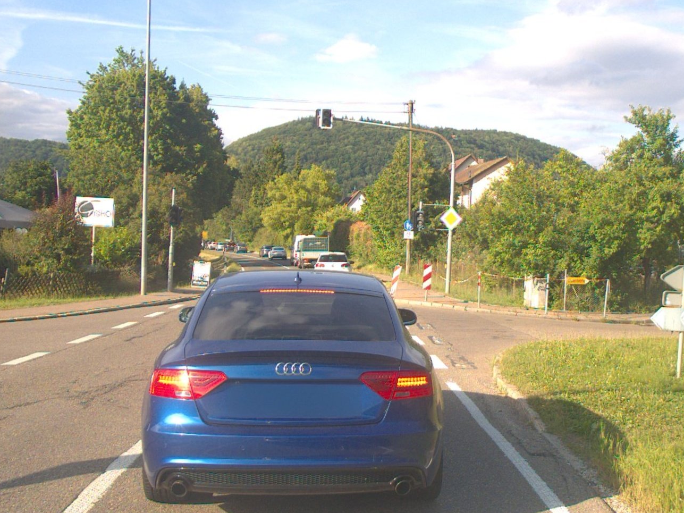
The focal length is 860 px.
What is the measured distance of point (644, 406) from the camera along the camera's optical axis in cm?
843

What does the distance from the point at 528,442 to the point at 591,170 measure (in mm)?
22400

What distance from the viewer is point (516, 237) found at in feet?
93.8

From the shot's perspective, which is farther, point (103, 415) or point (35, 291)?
point (35, 291)

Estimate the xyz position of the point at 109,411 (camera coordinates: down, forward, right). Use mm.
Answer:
(1442, 8466, -2260)

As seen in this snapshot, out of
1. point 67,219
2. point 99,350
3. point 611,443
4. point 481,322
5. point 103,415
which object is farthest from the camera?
point 67,219

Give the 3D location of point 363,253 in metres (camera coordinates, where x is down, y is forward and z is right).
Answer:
(-0.27, 72.20, 1.82)

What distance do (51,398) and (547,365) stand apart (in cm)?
602

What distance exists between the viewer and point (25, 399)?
940 centimetres

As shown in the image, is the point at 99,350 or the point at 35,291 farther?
the point at 35,291

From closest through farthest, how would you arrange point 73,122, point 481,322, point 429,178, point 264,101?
1. point 481,322
2. point 264,101
3. point 429,178
4. point 73,122

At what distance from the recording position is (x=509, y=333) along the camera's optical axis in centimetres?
1824

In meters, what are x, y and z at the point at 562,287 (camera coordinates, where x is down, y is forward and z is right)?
(0.95, 27.49, 7.11)

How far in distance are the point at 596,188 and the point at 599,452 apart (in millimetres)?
23005

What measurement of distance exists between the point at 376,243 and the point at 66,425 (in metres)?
51.9

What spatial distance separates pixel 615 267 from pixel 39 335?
17.7m

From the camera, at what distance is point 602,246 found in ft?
88.4

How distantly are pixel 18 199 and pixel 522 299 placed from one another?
26287 millimetres

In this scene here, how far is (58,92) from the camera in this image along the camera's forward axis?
4479 centimetres

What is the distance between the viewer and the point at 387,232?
185ft

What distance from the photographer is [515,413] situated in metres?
8.50

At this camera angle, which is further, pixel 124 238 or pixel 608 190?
pixel 124 238

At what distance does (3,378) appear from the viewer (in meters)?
11.0
